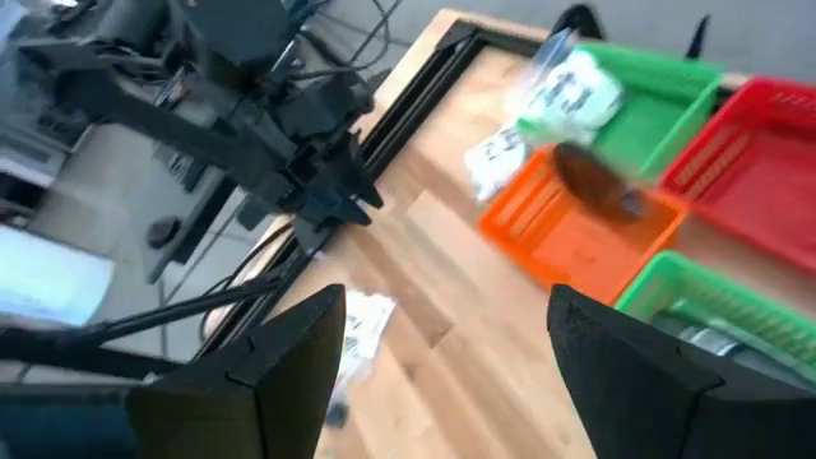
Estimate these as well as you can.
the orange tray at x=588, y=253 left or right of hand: right
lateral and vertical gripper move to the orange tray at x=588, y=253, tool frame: 16.4 cm to the right; 10.5 cm down
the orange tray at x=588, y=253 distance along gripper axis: 27.1 cm
